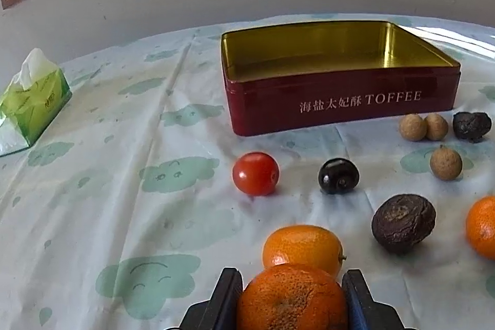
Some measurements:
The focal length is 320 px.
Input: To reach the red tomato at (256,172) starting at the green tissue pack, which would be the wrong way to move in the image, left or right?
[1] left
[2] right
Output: [1]
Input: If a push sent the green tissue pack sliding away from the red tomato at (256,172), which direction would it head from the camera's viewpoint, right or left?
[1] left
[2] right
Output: [1]
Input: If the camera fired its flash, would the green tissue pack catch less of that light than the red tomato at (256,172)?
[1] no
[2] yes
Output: [2]
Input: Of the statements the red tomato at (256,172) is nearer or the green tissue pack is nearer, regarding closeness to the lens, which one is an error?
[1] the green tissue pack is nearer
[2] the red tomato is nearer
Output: [1]
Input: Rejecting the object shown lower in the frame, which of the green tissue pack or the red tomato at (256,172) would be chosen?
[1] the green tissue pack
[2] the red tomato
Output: [1]
